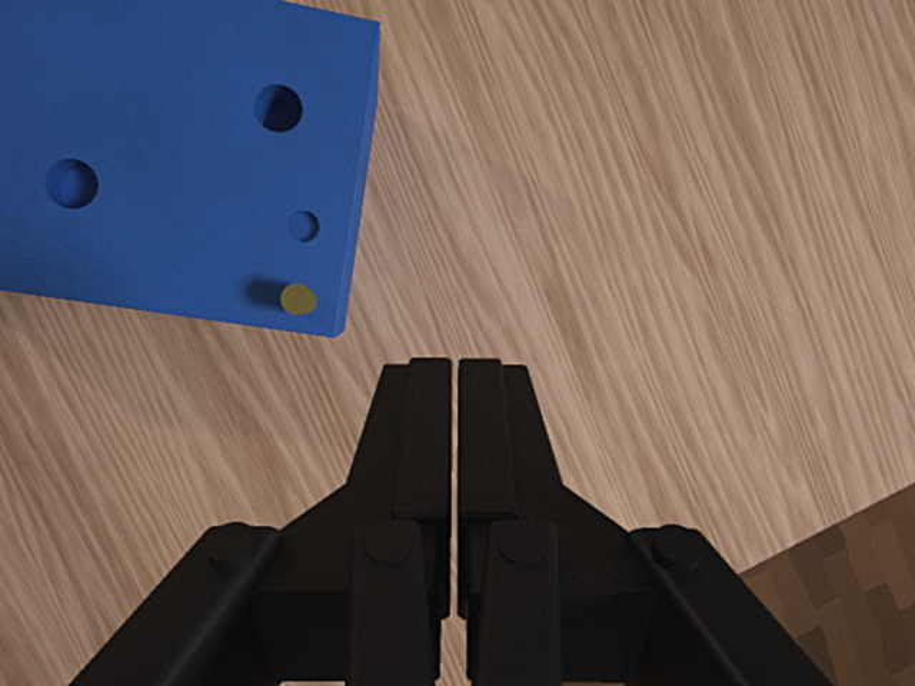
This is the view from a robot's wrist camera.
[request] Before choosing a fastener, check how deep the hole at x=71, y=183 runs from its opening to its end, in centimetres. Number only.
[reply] 1.0
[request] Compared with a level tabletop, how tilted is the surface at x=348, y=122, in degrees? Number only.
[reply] 0
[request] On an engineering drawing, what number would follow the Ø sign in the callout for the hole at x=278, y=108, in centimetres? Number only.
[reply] 1.6
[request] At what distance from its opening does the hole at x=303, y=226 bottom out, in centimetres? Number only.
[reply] 0.4
